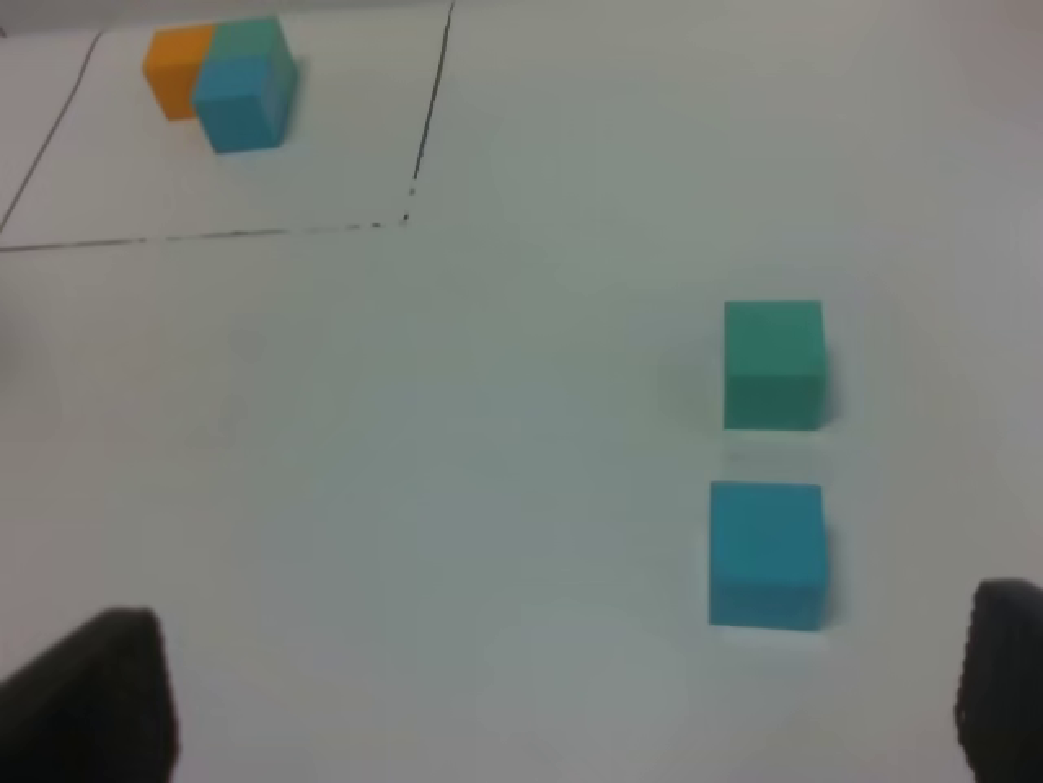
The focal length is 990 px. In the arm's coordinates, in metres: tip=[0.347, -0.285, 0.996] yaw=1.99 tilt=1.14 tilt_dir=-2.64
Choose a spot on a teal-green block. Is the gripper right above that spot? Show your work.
Teal-green block: pixel (773, 364)
Where the gripper would land: below the picture
Error right in the picture: about 0.079 m
Error up in the picture: about 0.226 m
Picture right, in the arm's axes = (cos(yaw), sin(yaw)) = (cos(1.99), sin(1.99)) = (-0.407, 0.913)
Picture up, in the arm's axes = (-sin(yaw), cos(yaw)) = (-0.913, -0.407)
Move = error right * picture right + error up * picture up = 0.079 * (-0.407, 0.913) + 0.226 * (-0.913, -0.407) = (-0.238, -0.020) m
New position = tip + move = (0.347, -0.285) + (-0.238, -0.020) = (0.109, -0.305) m
Length of the move = sqrt((-0.238)^2 + (-0.020)^2) = 0.239 m
Lined up (within 0.02 m)? 0.239 >= 0.02, so no
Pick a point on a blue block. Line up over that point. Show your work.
Blue block: pixel (765, 553)
Where the gripper would land: below the picture
Error right in the picture: about 0.059 m
Error up in the picture: about 0.138 m
Picture right, in the arm's axes = (cos(yaw), sin(yaw)) = (cos(1.99), sin(1.99)) = (-0.407, 0.913)
Picture up, in the arm's axes = (-sin(yaw), cos(yaw)) = (-0.913, -0.407)
Move = error right * picture right + error up * picture up = 0.059 * (-0.407, 0.913) + 0.138 * (-0.913, -0.407) = (-0.150, -0.002) m
New position = tip + move = (0.347, -0.285) + (-0.150, -0.002) = (0.197, -0.287) m
Length of the move = sqrt((-0.150)^2 + (-0.002)^2) = 0.150 m
Lined up already (within 0.02 m)? 0.150 >= 0.02, so no
